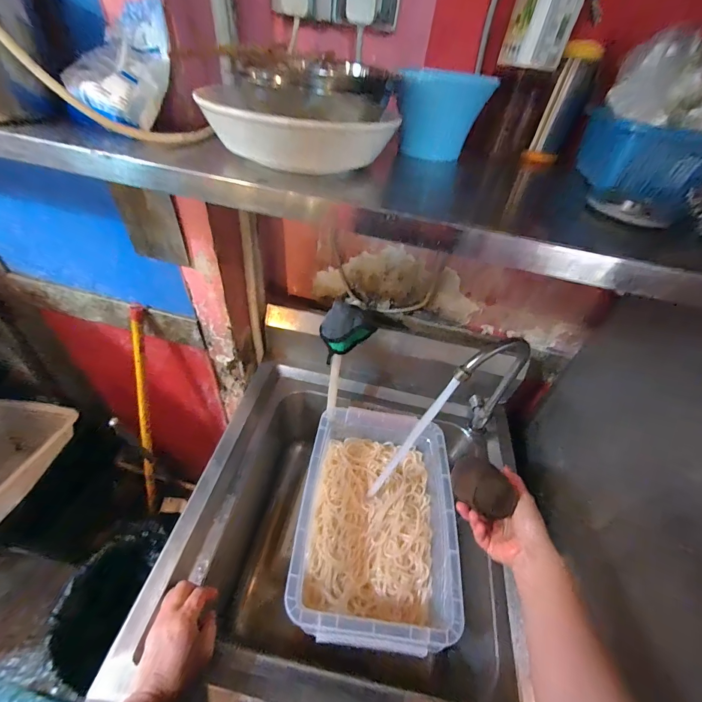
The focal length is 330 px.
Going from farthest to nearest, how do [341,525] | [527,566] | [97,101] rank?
[341,525] > [527,566] > [97,101]

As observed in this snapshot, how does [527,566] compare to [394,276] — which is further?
[394,276]

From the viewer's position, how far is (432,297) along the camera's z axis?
0.708m

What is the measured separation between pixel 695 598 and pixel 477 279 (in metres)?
0.528

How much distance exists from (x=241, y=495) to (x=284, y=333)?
0.344 m

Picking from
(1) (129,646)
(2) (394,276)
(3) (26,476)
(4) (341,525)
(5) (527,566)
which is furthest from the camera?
(3) (26,476)

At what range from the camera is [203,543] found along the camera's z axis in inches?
20.64

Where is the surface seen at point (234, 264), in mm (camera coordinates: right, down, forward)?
(-217, -162, 611)

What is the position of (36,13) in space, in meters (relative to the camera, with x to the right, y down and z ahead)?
(-0.325, -0.348, 0.338)

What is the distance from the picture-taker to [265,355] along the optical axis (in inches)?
31.31

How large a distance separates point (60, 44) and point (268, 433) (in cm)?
63.6

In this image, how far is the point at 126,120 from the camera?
13.45 inches

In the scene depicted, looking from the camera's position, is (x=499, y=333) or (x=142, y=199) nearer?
(x=142, y=199)

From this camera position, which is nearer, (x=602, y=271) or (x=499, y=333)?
(x=602, y=271)

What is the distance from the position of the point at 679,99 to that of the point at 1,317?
4.751ft

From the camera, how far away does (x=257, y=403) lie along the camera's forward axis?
705mm

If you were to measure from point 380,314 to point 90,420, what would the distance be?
1.326m

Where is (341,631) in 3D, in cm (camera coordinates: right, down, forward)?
(-1.3, 38.5, 45.1)

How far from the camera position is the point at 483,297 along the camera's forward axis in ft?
2.251

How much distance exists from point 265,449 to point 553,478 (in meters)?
0.563

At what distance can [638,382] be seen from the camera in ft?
1.577

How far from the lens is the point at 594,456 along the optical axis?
0.529 meters

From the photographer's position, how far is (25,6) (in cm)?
32.7
